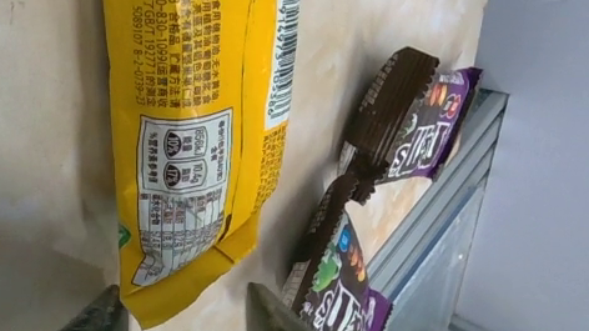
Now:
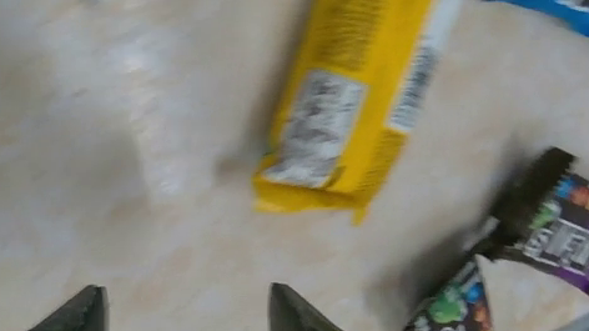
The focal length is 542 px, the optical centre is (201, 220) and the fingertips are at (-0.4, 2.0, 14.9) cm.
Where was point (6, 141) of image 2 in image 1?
out of view
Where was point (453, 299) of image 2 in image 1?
[328, 258]
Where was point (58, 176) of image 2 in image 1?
out of view
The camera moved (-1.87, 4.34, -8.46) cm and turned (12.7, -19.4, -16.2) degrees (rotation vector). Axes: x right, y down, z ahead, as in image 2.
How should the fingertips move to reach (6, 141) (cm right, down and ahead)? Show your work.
Same point in image 1: out of view, so can't triangulate
Depth: about 17.1 cm
Right of the camera = (x - centre x) * depth / focal length = (6 - 201) * 17.1 / 542 = -6.2 cm
Down from the camera = (y - centre y) * depth / focal length = (141 - 220) * 17.1 / 542 = -2.5 cm
Offset = (right, down, depth) - fingertips = (-6.2, -2.5, 17.1) - (-0.4, 2.0, 14.9) = (-5.8, -4.5, 2.2) cm
Between the fingers? no
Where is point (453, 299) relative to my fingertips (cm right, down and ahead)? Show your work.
Same point in image 1: (328, 258)
Lens distortion: small
Without the rotation = (328, 258) rotated by (-12.7, 19.4, 16.2) degrees = (520, 470)
Parallax in y = 470 - 299 = 171 px
Pixels from centre = 470 - 220 = 250 px
Depth = (focal length * move down - pixels from centre * move ahead) / parallax = (542 * 4.34 - 250 * (-8.46)) / 171 = (2352.28 - (-2115)) / 171 = 4467.28 / 171 = 26.1 cm
Right of the camera: about 12.3 cm
Down from the camera: about 3.8 cm
Offset = (right, down, depth) - fingertips = (12.3, 3.8, 26.1) - (-0.4, 2.0, 14.9) = (12.7, 1.8, 11.2) cm
Between the fingers? no
